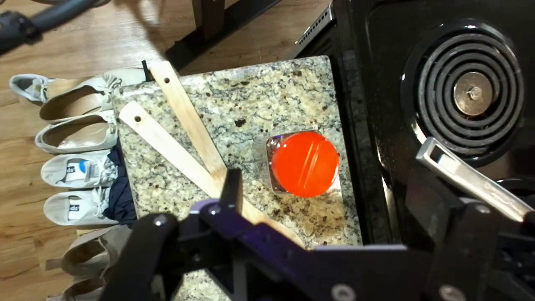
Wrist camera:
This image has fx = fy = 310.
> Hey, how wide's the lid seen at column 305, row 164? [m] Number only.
0.054
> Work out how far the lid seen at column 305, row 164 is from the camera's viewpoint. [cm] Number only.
25.4
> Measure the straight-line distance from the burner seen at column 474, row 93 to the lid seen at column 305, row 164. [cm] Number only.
26.3
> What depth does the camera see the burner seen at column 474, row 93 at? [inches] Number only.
14.7
